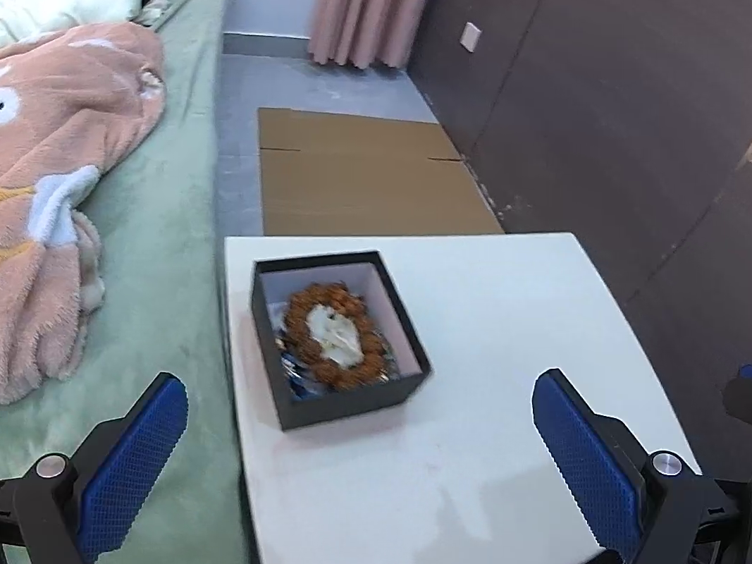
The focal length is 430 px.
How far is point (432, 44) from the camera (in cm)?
160.5
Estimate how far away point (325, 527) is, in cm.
25.4
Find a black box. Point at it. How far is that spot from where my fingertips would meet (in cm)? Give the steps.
Where the fingertips would meet: at (357, 367), depth ≈ 13.1 cm
Black box: at (277, 280), depth ≈ 34.0 cm
Forward = object depth − fingertip depth = 34.0 − 13.1 = 20.9 cm
Right of the fingertips ≈ -6.4 cm
Down from the fingertips ≈ -1.4 cm
Straight-line distance = √(forward² + right² + down²) = √(20.9² + (-6.4)² + (-1.4)²) = 21.9 cm
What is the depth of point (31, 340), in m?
0.247
